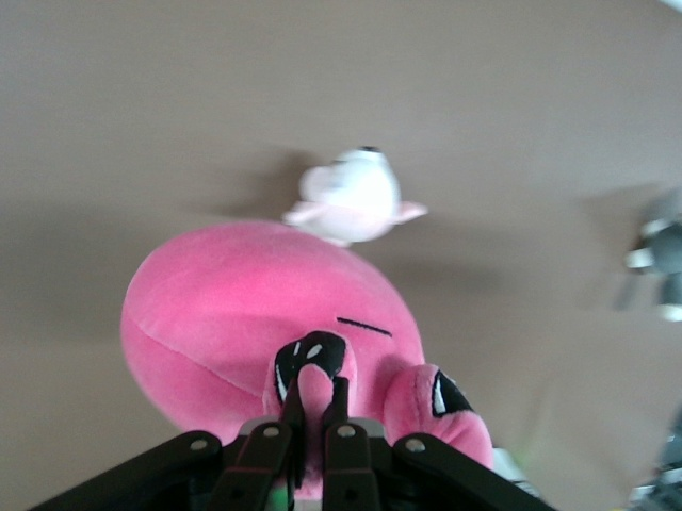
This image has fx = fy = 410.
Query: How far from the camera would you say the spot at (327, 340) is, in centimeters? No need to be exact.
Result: 17 cm
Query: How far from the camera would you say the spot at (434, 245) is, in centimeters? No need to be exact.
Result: 70 cm
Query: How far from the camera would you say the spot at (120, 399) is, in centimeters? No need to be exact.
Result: 58 cm
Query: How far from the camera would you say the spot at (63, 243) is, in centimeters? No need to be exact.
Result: 50 cm
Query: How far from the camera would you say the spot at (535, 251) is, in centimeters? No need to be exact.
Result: 79 cm
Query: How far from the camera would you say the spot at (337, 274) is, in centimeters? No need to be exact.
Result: 22 cm
